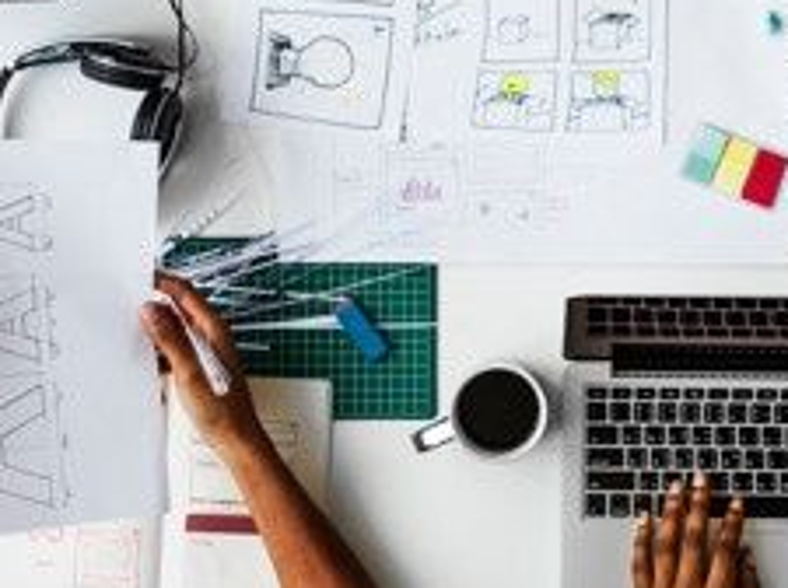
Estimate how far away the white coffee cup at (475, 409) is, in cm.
126.5
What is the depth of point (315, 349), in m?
1.306
